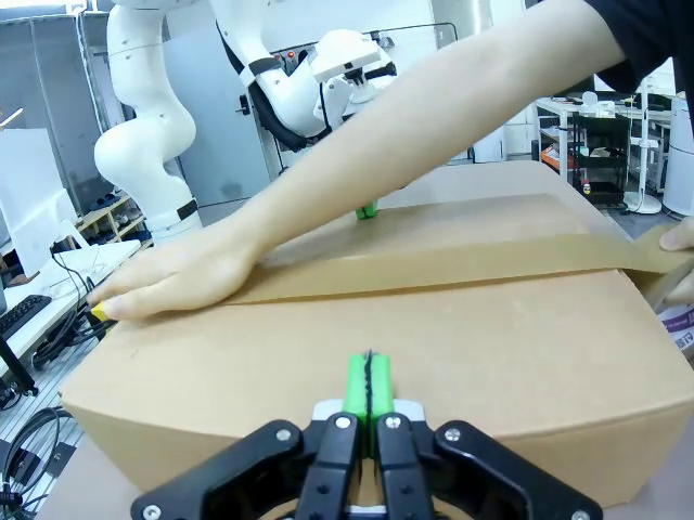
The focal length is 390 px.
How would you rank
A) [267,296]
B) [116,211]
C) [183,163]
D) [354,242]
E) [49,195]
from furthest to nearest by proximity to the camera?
[183,163] > [116,211] > [49,195] > [354,242] > [267,296]

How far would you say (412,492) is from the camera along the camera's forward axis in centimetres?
7.8

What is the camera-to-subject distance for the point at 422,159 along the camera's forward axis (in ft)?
0.88

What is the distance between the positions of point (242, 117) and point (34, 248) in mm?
3167

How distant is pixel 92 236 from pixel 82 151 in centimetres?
85.9

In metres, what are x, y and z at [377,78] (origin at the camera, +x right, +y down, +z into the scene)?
(0.035, -0.215, 0.400)

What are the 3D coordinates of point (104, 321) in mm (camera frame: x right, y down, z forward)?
(-490, 105, 672)

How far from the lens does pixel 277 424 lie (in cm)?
10.3

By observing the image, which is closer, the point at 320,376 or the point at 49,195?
the point at 320,376

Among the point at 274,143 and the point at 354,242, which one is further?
the point at 274,143

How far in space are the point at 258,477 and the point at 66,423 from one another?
0.63 metres

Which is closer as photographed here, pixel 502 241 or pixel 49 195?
pixel 502 241

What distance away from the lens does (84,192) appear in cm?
290.1

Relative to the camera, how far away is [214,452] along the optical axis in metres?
0.15

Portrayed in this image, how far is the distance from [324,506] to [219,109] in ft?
13.13

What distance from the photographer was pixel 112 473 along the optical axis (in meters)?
0.25

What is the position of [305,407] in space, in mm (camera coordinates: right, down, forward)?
(-17, 57, 152)

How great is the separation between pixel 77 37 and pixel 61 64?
0.38 m

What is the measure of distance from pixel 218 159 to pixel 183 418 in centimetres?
402.4

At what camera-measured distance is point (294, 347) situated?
18.9cm

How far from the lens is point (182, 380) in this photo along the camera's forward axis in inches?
7.04

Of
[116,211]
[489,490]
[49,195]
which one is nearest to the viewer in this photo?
[489,490]

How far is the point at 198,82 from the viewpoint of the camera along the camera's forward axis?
3.37 m
